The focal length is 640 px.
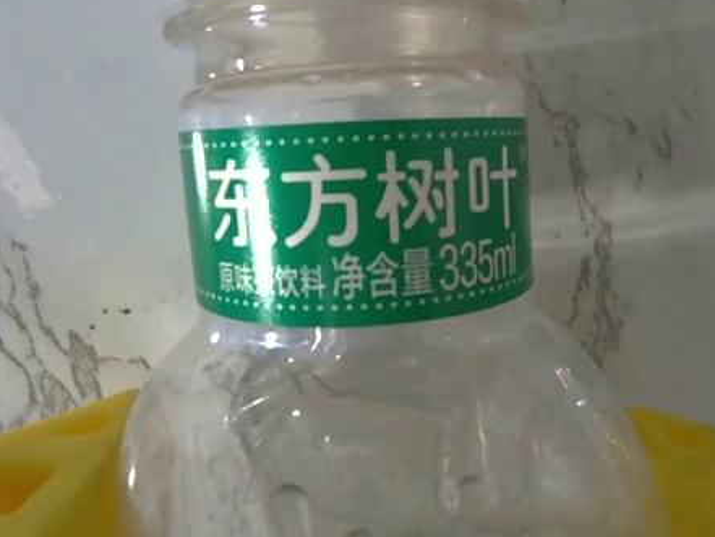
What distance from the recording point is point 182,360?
0.268ft

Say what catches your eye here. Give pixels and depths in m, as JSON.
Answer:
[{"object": "green label", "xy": [355, 231], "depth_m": 0.069}]

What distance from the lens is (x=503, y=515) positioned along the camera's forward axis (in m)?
0.066

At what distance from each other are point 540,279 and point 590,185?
18 mm

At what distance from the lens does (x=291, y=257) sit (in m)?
0.071

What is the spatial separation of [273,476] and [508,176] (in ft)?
0.142

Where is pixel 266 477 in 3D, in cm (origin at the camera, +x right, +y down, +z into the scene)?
(-0.9, 2.1, 6.6)

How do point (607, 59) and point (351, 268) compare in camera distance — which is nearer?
point (351, 268)

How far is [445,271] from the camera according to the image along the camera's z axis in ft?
0.234

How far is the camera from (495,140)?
0.243 feet

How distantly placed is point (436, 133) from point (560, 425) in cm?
3.6

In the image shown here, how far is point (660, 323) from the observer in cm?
11.1

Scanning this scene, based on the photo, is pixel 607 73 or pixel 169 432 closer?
pixel 169 432

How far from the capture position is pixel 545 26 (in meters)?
0.094

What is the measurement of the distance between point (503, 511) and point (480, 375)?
1.4cm

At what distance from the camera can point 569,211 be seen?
0.103m

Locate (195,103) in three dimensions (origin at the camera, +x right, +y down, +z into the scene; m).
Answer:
(-0.019, -0.020, 0.076)

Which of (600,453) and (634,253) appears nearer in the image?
(600,453)
